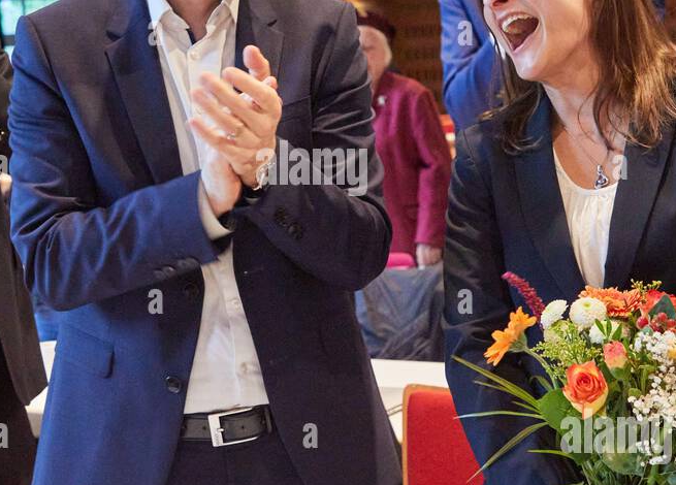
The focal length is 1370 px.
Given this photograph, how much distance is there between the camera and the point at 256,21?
6.40 feet

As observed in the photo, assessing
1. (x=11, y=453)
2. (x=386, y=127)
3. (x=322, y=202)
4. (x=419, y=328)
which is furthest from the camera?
(x=386, y=127)

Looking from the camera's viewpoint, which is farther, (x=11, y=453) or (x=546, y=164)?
(x=11, y=453)

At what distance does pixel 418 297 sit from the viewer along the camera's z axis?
168 inches

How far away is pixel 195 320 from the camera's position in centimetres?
188

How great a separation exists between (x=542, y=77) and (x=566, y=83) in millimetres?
51

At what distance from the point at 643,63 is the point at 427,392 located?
2.91ft

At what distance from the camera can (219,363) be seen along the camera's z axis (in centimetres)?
190

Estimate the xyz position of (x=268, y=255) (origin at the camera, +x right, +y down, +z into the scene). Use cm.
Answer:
(-10, 2, 190)

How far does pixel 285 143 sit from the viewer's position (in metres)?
1.89

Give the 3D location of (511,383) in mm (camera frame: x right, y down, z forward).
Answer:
(243, 198, 1928)

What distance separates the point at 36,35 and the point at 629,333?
0.91 metres

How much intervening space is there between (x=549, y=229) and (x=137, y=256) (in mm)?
630

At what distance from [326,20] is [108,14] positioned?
317 millimetres

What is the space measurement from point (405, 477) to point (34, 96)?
121 centimetres

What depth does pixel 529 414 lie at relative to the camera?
73.4 inches

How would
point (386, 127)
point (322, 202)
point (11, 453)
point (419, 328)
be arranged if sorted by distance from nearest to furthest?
1. point (322, 202)
2. point (11, 453)
3. point (419, 328)
4. point (386, 127)

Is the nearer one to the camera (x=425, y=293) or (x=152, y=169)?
(x=152, y=169)

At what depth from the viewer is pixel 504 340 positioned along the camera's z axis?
5.87ft

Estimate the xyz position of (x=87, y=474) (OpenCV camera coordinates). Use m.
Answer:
(-0.35, 0.32, 1.91)

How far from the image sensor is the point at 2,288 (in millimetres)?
2446

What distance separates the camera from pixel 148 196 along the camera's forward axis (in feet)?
5.86
